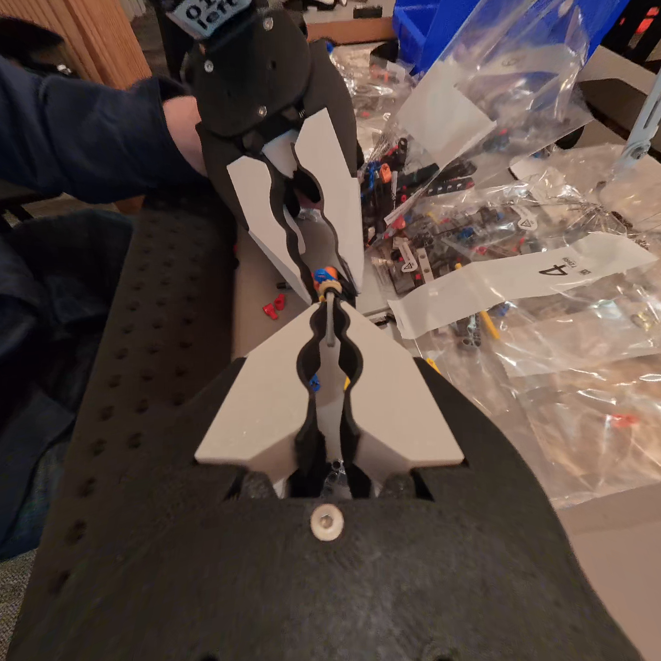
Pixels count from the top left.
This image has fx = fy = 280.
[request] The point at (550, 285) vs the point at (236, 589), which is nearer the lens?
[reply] The point at (236, 589).
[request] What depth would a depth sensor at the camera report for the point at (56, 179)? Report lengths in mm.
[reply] 292 mm.
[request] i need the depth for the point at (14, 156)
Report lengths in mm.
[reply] 270 mm.
